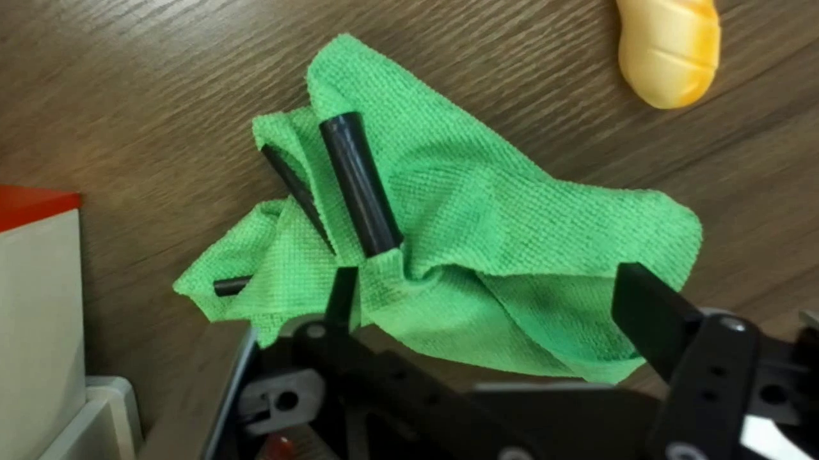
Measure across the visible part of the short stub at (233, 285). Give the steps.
Actual size ≈ 1.4 cm
Opposite edges: (213, 289), (246, 284)
Apparent size = √((246 - 213)² + (289 - 284)²) = 33 px
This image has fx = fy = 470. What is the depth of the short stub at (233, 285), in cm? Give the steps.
Distance = focal length · actual size / apparent size = 470 · 1.4 / 33 = 19.9 cm
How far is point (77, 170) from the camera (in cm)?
19.9
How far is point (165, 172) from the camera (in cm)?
20.0
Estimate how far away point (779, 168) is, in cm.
21.1
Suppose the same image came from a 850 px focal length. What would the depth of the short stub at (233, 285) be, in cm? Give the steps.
Distance = focal length · actual size / apparent size = 850 · 1.4 / 33 = 36.1 cm
